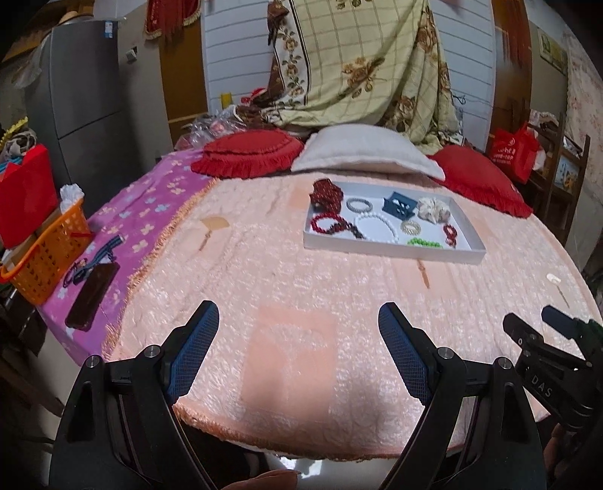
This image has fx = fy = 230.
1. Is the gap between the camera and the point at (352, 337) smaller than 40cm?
yes
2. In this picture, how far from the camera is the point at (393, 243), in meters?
It's roughly 0.354m from the lens.
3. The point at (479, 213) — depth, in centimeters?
That's 46.7cm.
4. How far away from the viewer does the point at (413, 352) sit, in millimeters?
It's 72mm away.
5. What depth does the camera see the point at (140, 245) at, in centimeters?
40.9cm, roughly.
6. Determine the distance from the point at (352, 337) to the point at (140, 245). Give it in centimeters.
I'd say 44.1cm.
